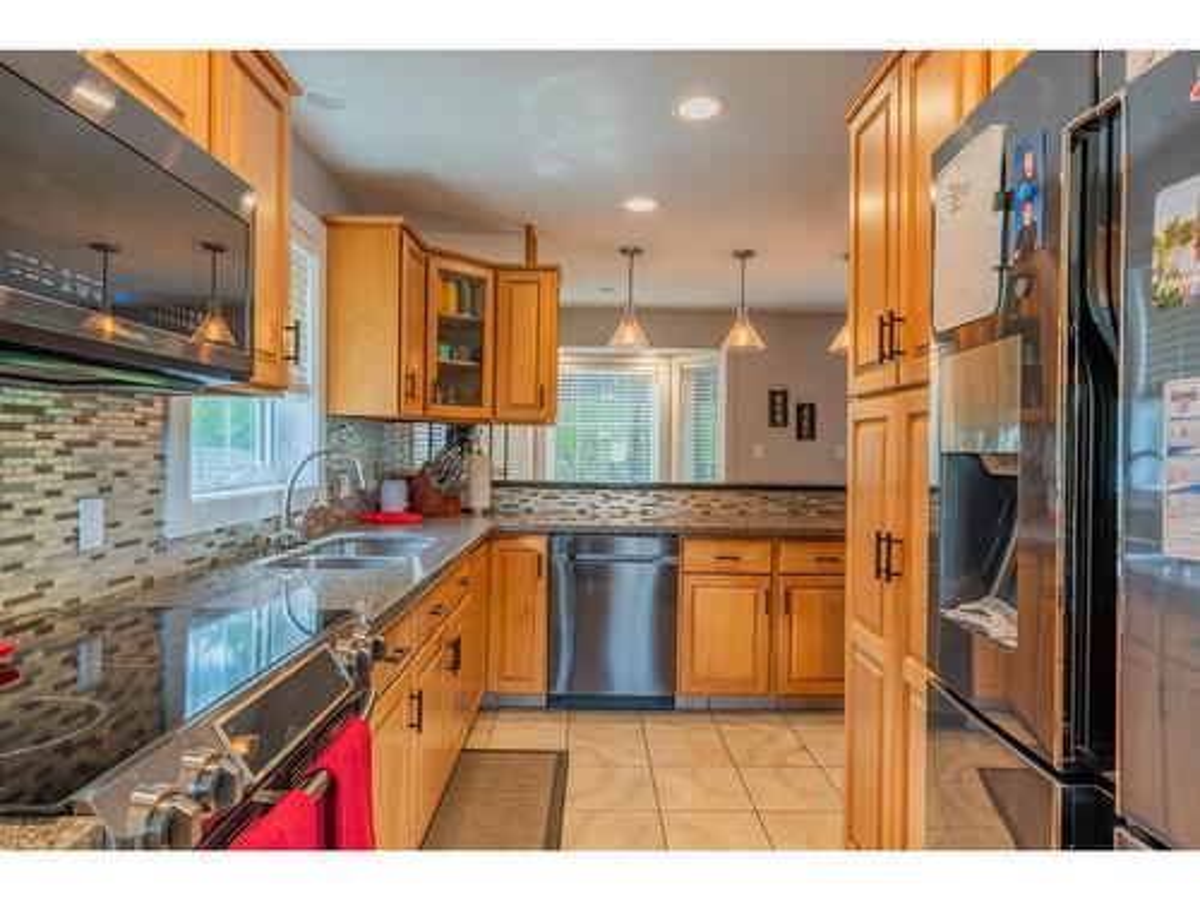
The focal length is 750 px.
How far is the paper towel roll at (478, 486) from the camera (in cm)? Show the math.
Edge pixels: (480, 452), (478, 514)
True span ≈ 34.1 cm
Apparent span = √((480 − 478)² + (514 − 452)²) = 62 px
Depth = focal length × true span ÷ apparent span = 750 × 34.1 ÷ 62 = 412.5 cm
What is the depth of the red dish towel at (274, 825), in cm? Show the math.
Edge pixels: (229, 845), (326, 845)
True span ≈ 13.6 cm
Apparent span = 326 − 229 = 97 px
Depth = focal length × true span ÷ apparent span = 750 × 13.6 ÷ 97 = 105.2 cm
